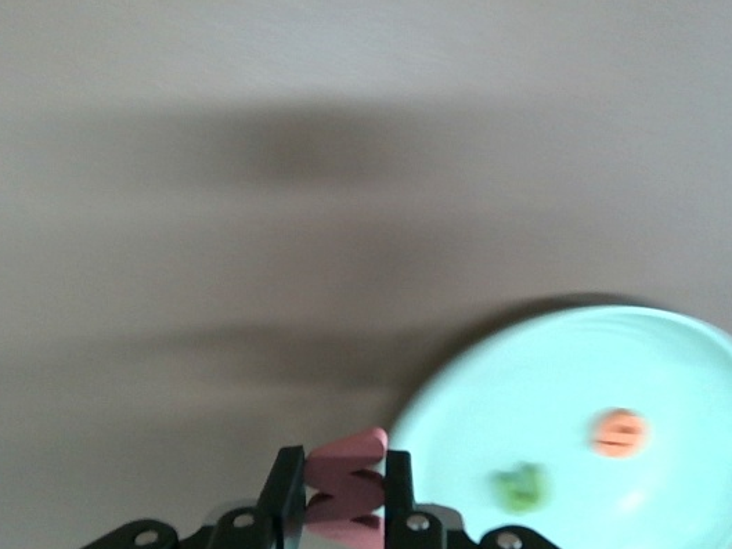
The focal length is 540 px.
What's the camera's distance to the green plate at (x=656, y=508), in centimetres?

28.3cm

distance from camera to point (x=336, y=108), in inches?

8.6in

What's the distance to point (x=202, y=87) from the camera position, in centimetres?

21.4cm

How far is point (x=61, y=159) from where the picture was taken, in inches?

8.6in

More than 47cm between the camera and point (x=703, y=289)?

no

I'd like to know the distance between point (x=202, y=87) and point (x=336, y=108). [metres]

0.053m

